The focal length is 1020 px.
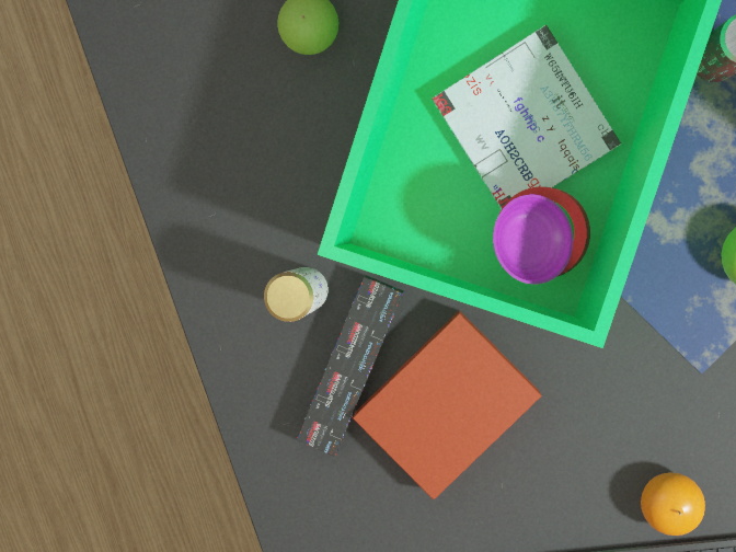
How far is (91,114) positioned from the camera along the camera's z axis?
2023 mm

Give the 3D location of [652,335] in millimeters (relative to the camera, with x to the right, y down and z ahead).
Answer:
(329, 69, 1177)

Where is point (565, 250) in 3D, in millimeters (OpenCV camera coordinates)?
(215, -28, 1107)

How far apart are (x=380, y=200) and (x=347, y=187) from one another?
16.9 cm

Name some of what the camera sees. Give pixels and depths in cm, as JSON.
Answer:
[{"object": "box", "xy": [526, 118], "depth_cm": 115.0}, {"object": "bowl", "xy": [532, 239], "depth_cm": 111.2}]

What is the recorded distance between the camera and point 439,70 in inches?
46.39

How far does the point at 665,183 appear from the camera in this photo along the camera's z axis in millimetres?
1166

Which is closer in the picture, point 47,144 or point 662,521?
point 662,521

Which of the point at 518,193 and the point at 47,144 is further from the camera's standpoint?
the point at 47,144

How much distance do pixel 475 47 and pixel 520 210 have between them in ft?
0.683

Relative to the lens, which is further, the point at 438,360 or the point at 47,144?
the point at 47,144

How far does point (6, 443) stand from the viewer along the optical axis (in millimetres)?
2070

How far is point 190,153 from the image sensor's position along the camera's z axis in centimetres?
121.2

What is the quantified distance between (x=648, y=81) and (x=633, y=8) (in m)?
0.085

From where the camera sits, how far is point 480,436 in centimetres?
115.3

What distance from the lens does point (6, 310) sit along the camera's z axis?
2.056 m

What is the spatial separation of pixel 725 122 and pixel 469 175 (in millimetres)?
296

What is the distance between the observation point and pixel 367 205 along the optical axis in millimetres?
1192
